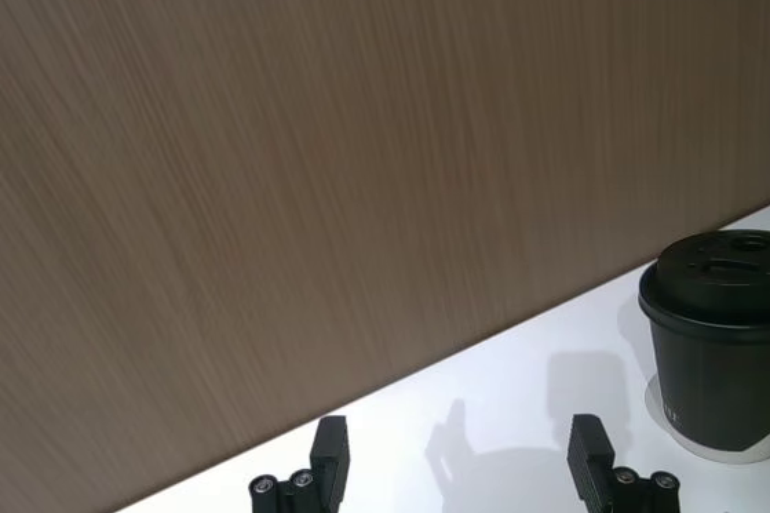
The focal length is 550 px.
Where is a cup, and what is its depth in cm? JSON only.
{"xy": [743, 349], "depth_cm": 23.3}
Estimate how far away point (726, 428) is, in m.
0.27
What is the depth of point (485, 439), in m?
0.33
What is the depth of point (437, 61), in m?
0.34
